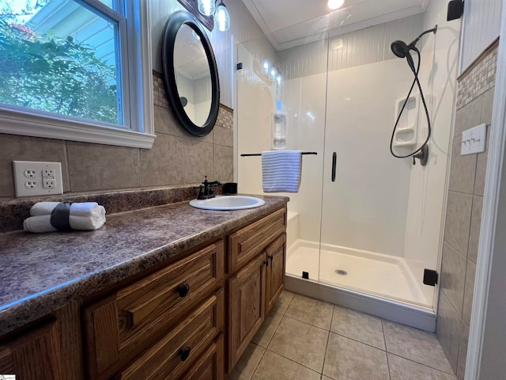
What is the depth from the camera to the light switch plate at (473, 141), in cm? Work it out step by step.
Edges: (474, 126), (474, 154)
Real size parallel to the image plane ≈ 13.2 cm
Size in the image = 154 − 126 = 28 px
Focal length ≈ 200 px
Depth = focal length × real size ÷ size in the image = 200 × 13.2 ÷ 28 = 94.3 cm
